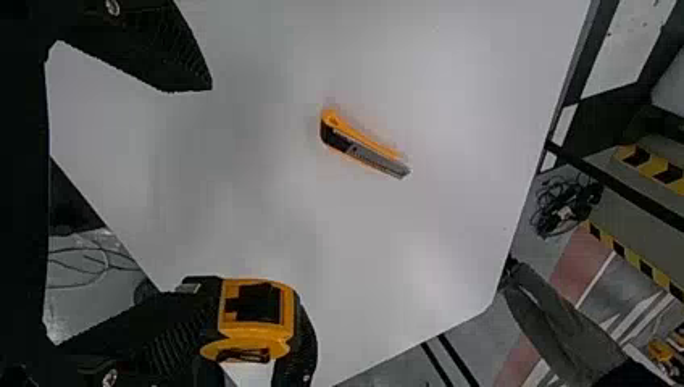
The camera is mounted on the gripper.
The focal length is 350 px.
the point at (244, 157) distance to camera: 14 inches.
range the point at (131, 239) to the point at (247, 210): 5 inches.
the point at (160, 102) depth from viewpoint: 12 inches.
